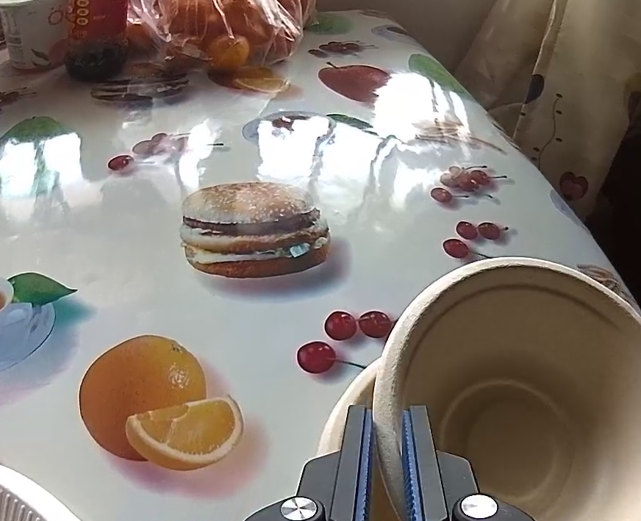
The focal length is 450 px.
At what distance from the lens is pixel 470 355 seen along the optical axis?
0.538ft

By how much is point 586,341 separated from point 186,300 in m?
0.198

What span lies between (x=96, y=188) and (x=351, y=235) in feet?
0.579

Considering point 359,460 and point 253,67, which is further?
point 253,67

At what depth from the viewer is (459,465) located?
3.61 inches

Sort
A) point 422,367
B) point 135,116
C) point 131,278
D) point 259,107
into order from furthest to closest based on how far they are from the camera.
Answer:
1. point 259,107
2. point 135,116
3. point 131,278
4. point 422,367

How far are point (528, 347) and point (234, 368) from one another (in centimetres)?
13.8

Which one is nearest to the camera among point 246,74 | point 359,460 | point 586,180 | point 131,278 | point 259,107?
point 359,460

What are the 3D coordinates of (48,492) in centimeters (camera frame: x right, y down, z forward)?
(-12.5, 9.7, 15.5)

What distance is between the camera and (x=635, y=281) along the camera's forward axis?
2.775 feet

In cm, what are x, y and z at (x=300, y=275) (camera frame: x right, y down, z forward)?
(-1.2, 0.9, 26.5)

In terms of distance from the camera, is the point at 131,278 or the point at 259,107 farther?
the point at 259,107

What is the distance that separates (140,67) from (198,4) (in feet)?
0.268

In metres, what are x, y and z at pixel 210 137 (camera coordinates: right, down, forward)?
(-0.086, -0.095, 0.336)

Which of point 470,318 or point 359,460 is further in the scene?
point 470,318

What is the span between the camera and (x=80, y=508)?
0.155 meters

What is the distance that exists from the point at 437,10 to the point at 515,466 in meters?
0.728

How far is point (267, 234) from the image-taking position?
0.923 ft

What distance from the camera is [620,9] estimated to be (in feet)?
1.353

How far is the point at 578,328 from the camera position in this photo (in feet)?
0.529

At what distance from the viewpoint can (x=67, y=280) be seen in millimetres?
228

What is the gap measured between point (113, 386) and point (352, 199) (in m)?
0.202

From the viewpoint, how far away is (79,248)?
244 mm
